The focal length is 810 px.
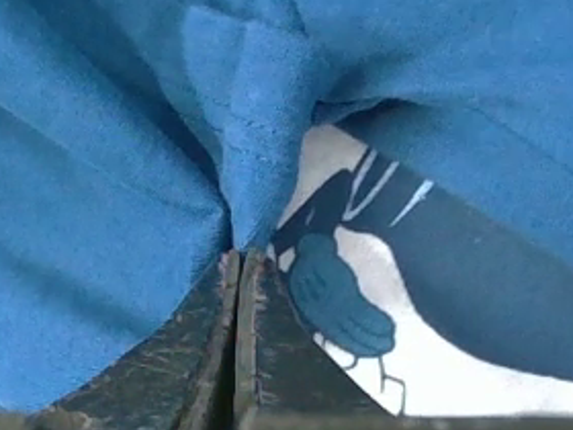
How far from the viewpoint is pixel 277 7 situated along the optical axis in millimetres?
171

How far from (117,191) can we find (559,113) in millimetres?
101

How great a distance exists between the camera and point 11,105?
0.585ft

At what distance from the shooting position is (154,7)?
18.4 centimetres

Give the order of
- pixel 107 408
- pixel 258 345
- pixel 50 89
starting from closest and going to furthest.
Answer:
pixel 107 408 < pixel 258 345 < pixel 50 89

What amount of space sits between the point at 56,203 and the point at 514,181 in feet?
0.375

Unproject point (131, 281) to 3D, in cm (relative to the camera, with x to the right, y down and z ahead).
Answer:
(-3.7, 1.6, 19.3)

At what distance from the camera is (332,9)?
164 millimetres

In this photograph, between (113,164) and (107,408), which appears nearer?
(107,408)

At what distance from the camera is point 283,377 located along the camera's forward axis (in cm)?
9.0

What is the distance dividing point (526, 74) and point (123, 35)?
3.65 inches

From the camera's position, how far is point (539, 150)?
153mm

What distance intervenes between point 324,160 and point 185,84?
3.6 centimetres

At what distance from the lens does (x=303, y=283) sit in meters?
0.191

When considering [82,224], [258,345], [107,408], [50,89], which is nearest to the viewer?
[107,408]

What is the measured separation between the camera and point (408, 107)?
6.53 inches

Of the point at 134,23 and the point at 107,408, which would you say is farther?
the point at 134,23

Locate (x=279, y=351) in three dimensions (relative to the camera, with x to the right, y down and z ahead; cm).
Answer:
(-0.1, 1.6, 9.8)

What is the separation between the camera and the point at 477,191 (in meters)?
0.162

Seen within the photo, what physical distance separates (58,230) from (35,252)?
11 mm

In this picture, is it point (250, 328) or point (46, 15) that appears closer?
point (250, 328)

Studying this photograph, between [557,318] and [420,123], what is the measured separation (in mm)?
47

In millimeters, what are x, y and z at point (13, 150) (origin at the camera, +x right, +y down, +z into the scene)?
(-73, -17, 213)
